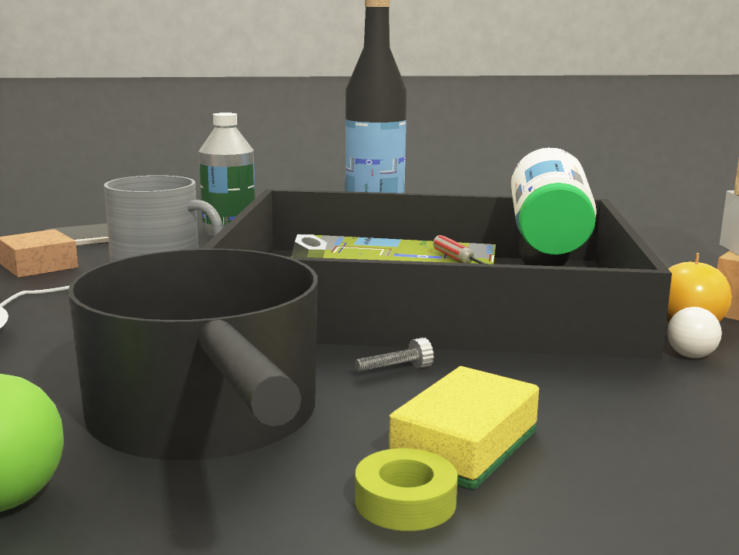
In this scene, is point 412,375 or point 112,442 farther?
point 412,375

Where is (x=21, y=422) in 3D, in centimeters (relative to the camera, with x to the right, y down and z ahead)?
(-18.9, 7.9, 46.2)

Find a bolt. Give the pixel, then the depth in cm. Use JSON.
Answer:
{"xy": [414, 355], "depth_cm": 68.3}

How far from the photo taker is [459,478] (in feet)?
1.691

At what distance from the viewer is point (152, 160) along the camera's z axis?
1.660 metres

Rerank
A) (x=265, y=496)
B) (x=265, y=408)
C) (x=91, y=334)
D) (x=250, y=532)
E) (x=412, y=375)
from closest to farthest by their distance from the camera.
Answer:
1. (x=265, y=408)
2. (x=250, y=532)
3. (x=265, y=496)
4. (x=91, y=334)
5. (x=412, y=375)

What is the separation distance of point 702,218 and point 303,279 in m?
0.798

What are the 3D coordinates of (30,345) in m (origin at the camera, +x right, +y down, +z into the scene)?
(-0.291, 0.058, 0.729)

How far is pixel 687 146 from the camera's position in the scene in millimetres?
1922

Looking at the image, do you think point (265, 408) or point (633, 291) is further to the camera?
point (633, 291)

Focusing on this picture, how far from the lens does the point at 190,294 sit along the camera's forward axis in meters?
0.679

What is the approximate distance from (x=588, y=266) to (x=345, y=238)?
0.280 meters

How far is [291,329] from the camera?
556mm

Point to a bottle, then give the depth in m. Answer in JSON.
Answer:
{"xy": [225, 171], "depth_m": 1.070}

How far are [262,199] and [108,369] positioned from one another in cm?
44.8

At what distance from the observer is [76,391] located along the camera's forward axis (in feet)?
2.105

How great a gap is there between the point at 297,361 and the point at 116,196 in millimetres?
361

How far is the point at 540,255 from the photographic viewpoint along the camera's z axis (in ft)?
2.995

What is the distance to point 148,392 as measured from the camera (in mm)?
530
